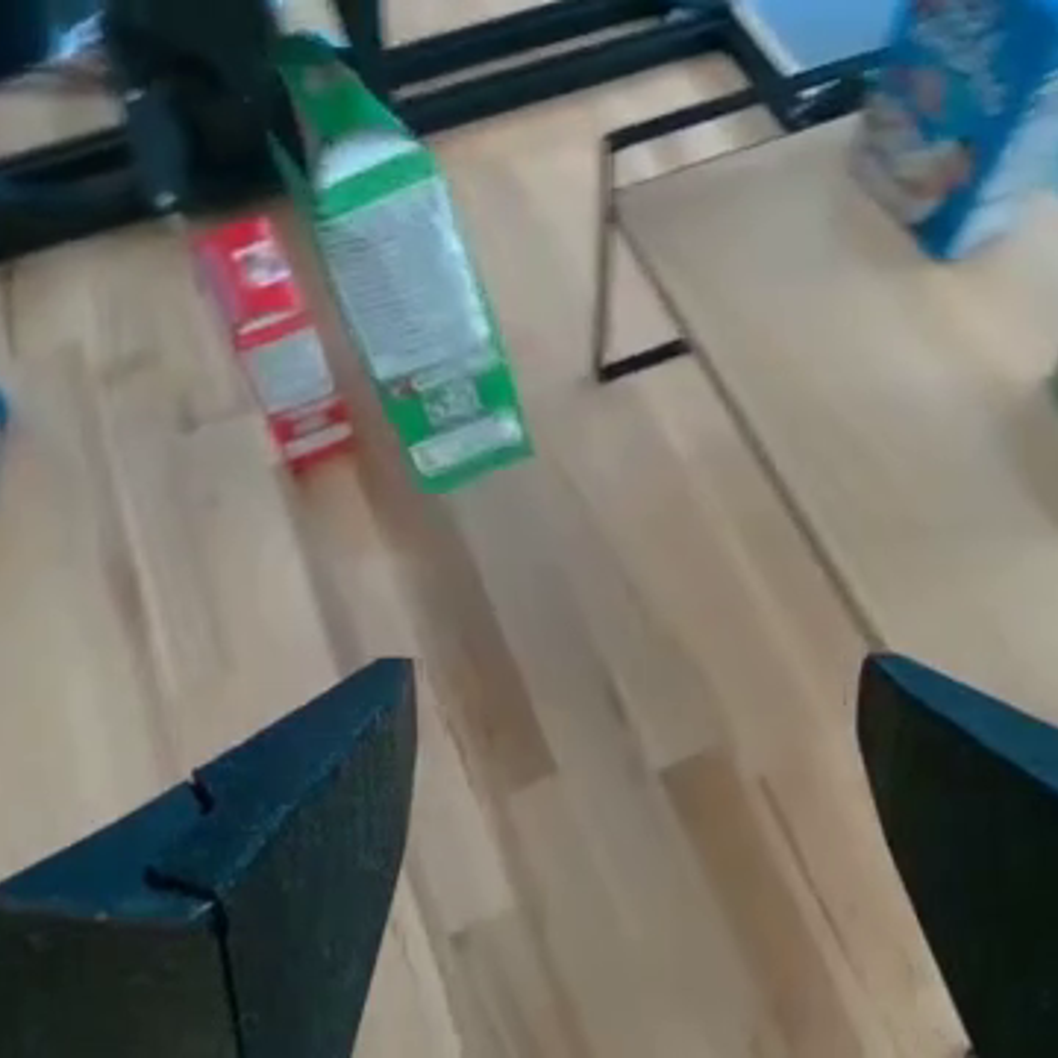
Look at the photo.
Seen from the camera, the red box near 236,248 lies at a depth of 46.8 cm.
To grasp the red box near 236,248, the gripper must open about 3.9 cm.
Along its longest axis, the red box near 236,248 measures 13.7 cm.
